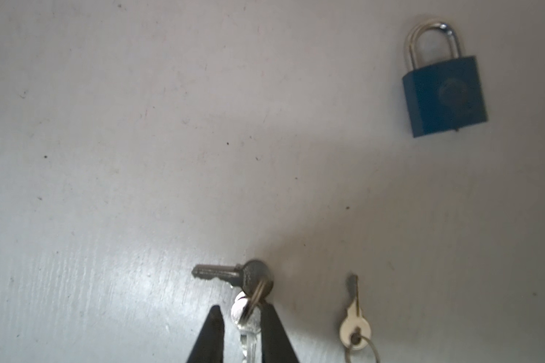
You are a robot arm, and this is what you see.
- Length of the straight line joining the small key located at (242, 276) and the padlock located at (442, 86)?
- 0.111 meters
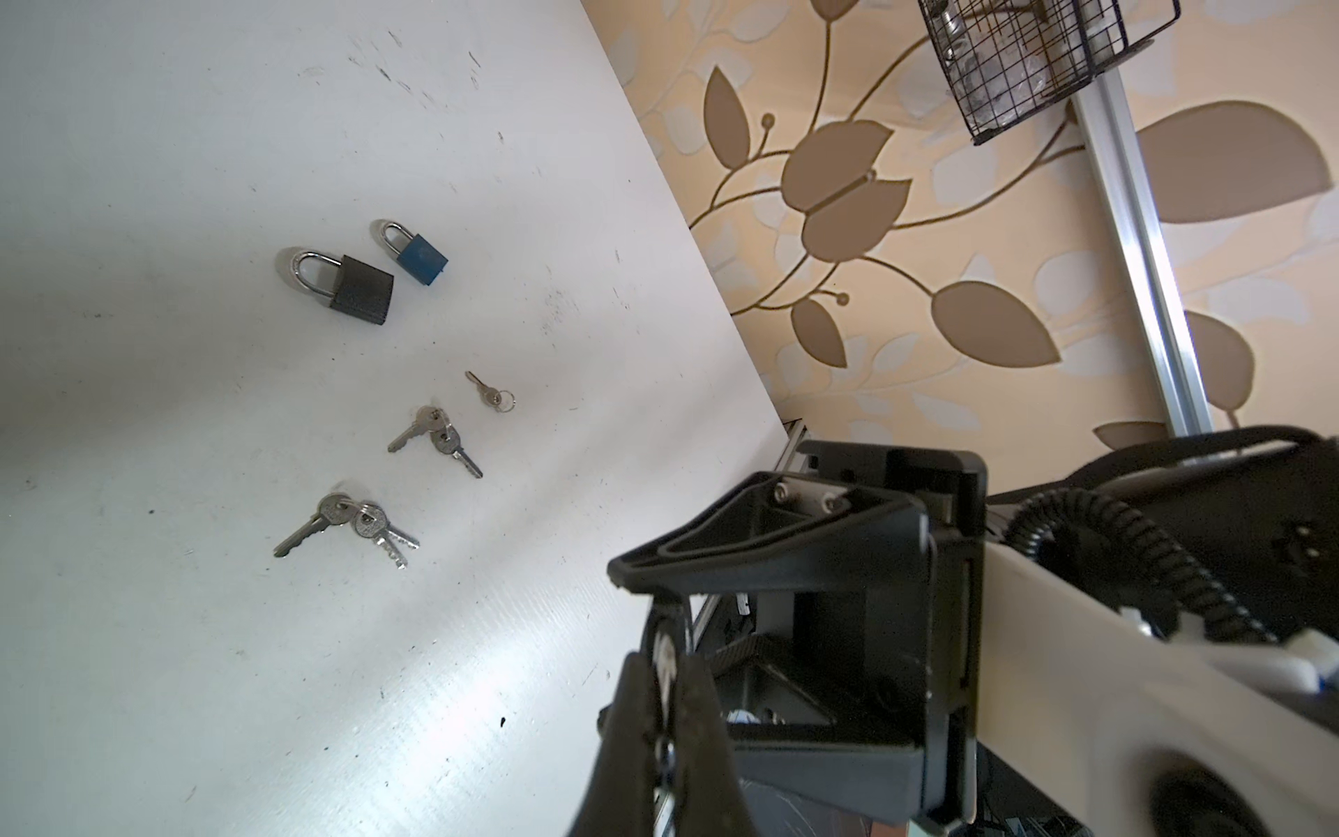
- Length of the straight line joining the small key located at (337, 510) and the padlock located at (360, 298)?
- 0.118 meters
